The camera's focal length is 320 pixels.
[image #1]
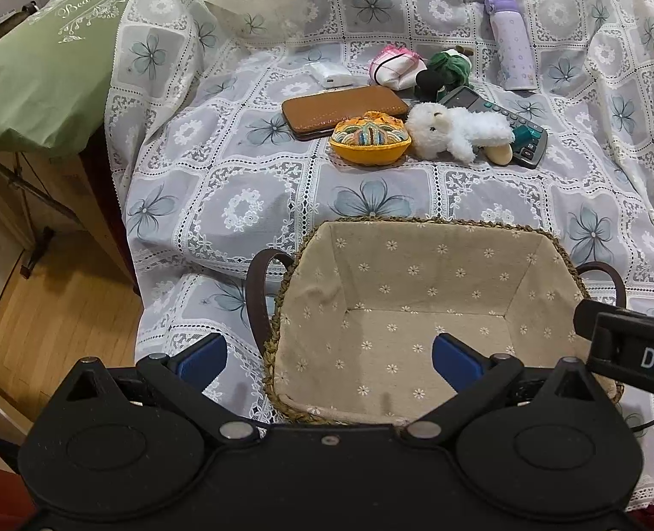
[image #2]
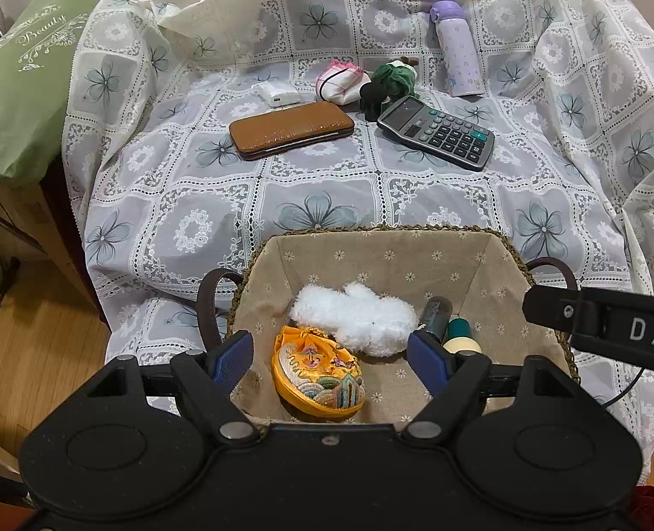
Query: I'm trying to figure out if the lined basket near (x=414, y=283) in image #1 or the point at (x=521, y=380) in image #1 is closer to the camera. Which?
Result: point at (x=521, y=380) in image #1
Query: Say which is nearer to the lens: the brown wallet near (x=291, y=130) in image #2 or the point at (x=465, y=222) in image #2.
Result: point at (x=465, y=222) in image #2
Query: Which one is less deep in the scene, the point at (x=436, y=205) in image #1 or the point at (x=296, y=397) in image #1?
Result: point at (x=296, y=397) in image #1
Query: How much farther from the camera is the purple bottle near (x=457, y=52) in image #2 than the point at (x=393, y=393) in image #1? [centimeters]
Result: 17.6
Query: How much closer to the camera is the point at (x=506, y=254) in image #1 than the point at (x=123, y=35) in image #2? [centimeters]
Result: 7.5
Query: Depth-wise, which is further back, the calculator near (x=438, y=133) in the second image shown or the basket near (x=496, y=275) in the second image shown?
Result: calculator
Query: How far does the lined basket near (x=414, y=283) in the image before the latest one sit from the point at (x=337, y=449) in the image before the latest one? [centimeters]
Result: 25.5
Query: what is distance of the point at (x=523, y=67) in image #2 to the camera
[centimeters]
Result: 43.6
